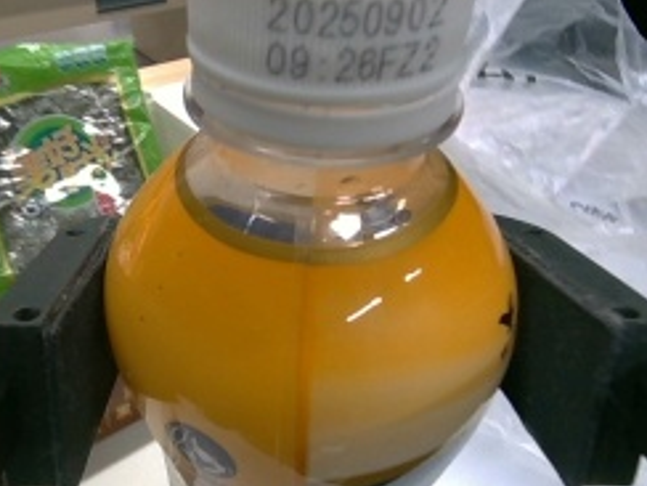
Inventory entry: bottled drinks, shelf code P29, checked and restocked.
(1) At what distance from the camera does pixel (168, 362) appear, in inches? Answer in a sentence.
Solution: I'd say 2.4 inches.
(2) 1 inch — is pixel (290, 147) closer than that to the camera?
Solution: No
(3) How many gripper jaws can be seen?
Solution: Two jaws
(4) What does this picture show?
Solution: A clear bottle of orange-yellow liquid with a white cap sits between two dark gripper jaws, with a green-edged packet and clear plastic wrapping behind it.
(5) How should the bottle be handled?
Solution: Grip it firmly but without squeezing hard, and keep it upright.
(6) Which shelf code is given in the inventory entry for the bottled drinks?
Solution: The shelf code is P29.
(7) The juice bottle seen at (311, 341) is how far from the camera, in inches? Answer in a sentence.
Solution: I'd say 2.2 inches.
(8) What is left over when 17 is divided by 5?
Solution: The remainder is 2.
